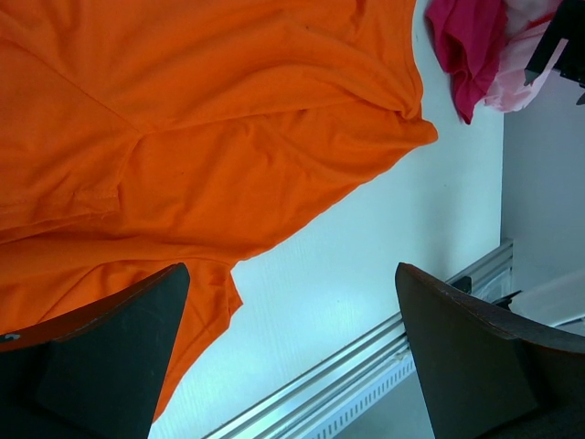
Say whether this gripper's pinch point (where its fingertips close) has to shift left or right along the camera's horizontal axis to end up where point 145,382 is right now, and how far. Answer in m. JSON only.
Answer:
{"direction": "left", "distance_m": 0.043}

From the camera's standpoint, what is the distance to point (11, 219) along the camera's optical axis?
0.836 feet

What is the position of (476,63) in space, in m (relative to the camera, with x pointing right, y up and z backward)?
(0.290, 0.257, -0.565)

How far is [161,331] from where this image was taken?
119mm

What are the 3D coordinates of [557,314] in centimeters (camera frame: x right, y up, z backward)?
(36.8, -12.4, -49.7)

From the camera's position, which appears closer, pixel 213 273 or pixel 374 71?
pixel 213 273

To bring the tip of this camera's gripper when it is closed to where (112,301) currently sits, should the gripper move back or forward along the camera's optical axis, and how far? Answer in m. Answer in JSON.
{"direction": "back", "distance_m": 0.050}

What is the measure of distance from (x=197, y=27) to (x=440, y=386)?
1.084 ft

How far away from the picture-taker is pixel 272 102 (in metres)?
0.370

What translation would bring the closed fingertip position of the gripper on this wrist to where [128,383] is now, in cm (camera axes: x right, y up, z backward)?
(-4.3, -2.6, 5.3)

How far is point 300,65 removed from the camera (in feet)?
1.242

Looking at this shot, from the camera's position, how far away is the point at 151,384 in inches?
4.38

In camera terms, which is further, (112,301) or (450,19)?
(450,19)

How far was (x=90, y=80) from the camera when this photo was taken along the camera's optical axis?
0.268 meters

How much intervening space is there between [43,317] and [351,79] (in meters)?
0.389

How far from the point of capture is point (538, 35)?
561mm

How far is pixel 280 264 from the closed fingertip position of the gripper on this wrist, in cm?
27.1

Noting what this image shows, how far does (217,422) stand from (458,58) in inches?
24.08

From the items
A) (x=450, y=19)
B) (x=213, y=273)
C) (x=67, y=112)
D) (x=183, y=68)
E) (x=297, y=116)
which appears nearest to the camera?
(x=67, y=112)

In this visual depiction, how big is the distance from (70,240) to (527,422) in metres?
0.303

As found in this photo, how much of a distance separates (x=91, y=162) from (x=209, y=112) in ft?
0.362

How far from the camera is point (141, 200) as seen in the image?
0.307 metres

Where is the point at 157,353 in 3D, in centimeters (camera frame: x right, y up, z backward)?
(-4.5, -4.2, -11.6)

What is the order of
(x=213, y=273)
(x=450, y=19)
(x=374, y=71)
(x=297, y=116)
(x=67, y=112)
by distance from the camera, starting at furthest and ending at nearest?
(x=450, y=19) → (x=374, y=71) → (x=297, y=116) → (x=213, y=273) → (x=67, y=112)

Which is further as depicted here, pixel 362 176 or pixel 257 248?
pixel 362 176

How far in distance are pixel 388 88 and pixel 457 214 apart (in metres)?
0.306

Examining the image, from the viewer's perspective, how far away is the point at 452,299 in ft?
0.324
